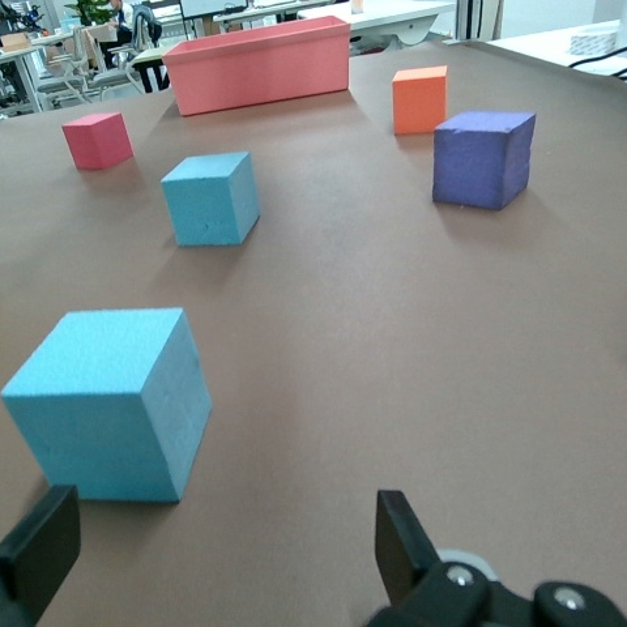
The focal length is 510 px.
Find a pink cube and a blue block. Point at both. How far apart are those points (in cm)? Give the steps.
Pink cube: at (98, 137), depth ~ 67.8 cm
Blue block: at (107, 401), depth ~ 18.8 cm
Gap in the image plane ~ 31.9 cm
Depth gap = 67.8 - 18.8 = 49.0 cm
Straight-line distance = sqrt(gap in the image plane**2 + depth gap**2) = sqrt(31.9**2 + 49.0**2) = 58.5 cm
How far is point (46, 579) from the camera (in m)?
0.127
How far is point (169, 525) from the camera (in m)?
0.209
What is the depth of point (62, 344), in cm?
21.9
